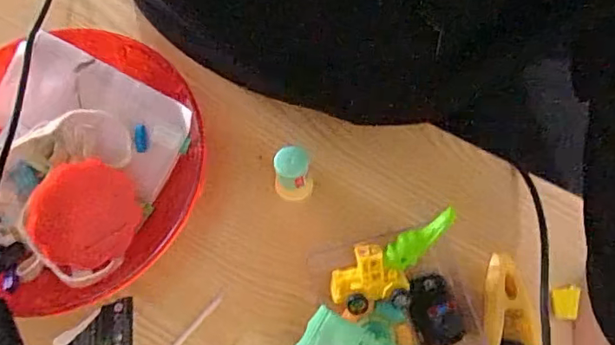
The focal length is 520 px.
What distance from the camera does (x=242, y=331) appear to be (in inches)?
13.97

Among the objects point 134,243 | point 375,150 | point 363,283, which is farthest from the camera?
point 375,150

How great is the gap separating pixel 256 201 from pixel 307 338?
120 mm

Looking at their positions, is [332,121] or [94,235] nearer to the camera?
[94,235]

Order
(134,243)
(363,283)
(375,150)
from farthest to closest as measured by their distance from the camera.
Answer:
(375,150)
(134,243)
(363,283)

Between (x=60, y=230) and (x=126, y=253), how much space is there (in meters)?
0.048

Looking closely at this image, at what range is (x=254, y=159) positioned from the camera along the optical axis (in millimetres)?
399

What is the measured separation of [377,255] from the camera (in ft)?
1.091

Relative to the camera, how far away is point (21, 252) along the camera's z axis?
35.7cm

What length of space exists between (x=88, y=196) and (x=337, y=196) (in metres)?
0.183

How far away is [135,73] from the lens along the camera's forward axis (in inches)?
15.96

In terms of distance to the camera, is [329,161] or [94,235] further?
[329,161]

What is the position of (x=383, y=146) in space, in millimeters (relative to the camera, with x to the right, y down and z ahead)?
(60, -20, 406)

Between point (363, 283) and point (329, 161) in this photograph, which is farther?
point (329, 161)

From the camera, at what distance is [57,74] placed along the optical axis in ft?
1.286

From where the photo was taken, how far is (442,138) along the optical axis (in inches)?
15.78

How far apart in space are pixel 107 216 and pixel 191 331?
0.103 metres

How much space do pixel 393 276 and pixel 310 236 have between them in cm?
7.3

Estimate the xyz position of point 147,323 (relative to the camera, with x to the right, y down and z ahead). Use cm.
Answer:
(-11.2, 10.6, 35.9)

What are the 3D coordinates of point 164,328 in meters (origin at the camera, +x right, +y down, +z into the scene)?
(-0.100, 0.109, 0.357)

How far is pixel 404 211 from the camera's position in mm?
387

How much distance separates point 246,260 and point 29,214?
0.508 ft

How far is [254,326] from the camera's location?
35.5 centimetres
